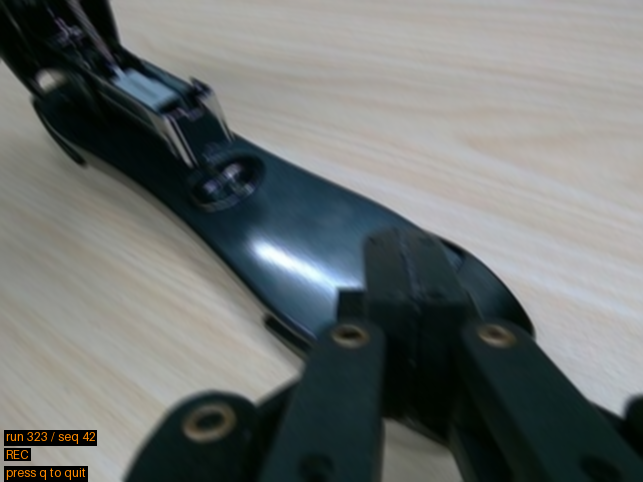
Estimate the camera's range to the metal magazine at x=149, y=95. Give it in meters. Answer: about 0.138 metres
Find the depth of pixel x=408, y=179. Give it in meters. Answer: about 0.160 metres
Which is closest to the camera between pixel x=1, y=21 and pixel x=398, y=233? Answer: pixel x=398, y=233
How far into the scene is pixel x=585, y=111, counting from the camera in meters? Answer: about 0.166 metres
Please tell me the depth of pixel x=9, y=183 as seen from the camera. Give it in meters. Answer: about 0.208 metres
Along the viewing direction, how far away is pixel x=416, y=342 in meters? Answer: about 0.075 metres
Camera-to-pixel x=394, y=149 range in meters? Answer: about 0.173 metres
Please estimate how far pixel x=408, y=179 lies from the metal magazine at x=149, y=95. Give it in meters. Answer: about 0.091 metres
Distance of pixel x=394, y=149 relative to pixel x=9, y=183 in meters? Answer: about 0.173 metres
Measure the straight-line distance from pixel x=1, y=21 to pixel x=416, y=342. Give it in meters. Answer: about 0.200 metres
